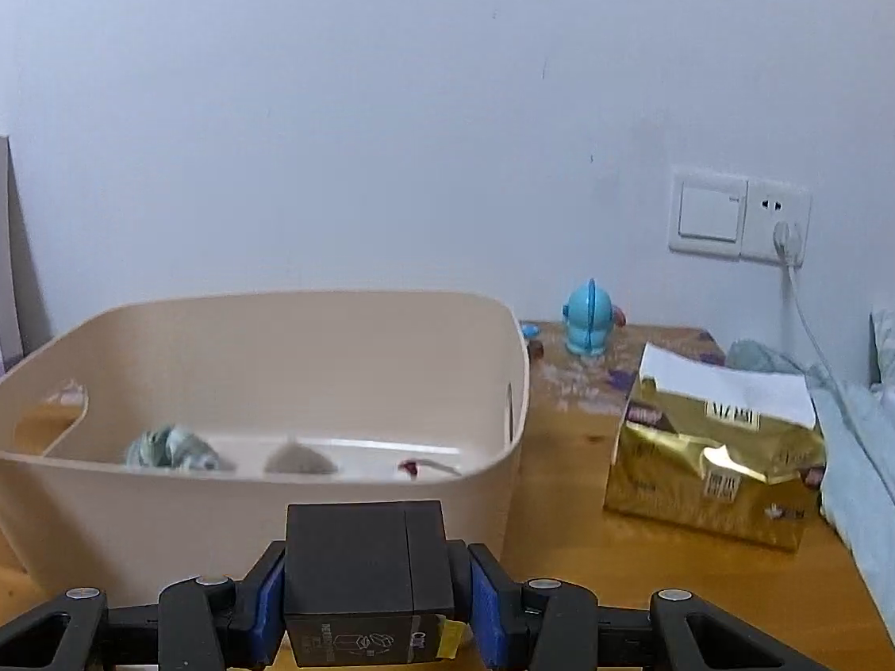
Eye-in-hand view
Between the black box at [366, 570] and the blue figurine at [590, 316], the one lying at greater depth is the blue figurine.
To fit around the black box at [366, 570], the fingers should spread 1.4 inches.
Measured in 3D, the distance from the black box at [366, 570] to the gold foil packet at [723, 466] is 10.2 inches.
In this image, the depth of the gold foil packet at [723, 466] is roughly 11.5 inches.
